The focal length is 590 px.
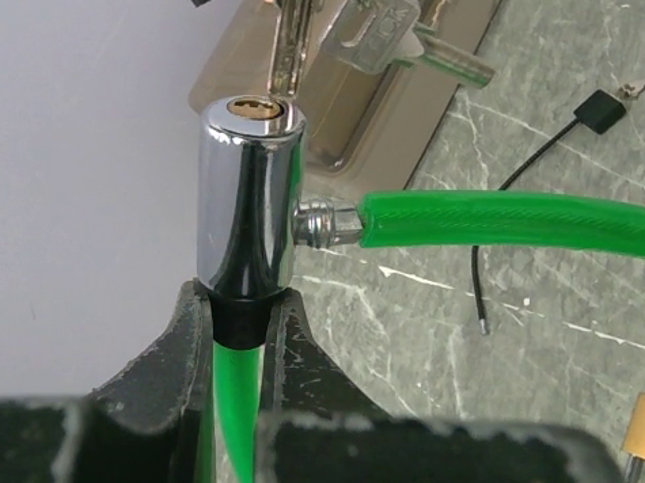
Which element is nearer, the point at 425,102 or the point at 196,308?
the point at 196,308

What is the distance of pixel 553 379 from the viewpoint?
50.6cm

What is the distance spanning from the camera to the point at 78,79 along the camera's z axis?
66.9 cm

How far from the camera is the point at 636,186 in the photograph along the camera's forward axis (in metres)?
0.532

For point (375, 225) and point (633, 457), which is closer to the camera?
point (375, 225)

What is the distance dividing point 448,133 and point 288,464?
0.691 metres

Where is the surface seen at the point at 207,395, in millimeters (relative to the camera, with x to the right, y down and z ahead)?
(-16, 21, 79)

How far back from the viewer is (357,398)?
0.261ft

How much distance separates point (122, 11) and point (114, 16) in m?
0.013

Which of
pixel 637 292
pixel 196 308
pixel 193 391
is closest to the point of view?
pixel 193 391

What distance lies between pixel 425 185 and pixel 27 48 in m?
0.475

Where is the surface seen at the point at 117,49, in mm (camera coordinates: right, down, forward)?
(-250, -234, 692)

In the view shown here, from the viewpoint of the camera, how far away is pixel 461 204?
131 mm

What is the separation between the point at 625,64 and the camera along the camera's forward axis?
589mm

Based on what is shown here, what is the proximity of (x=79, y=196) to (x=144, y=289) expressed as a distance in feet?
0.519

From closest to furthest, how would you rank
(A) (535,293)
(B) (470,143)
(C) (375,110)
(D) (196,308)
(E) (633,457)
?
1. (D) (196,308)
2. (E) (633,457)
3. (A) (535,293)
4. (C) (375,110)
5. (B) (470,143)

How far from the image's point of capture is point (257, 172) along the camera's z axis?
4.34 inches

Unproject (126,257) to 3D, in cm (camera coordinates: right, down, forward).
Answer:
(-25.9, 2.1, 75.8)

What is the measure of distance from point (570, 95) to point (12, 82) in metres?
0.598

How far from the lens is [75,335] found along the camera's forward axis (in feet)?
2.403

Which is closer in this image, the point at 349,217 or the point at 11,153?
the point at 349,217

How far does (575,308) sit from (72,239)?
1.841 ft

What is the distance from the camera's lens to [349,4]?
11.6 cm
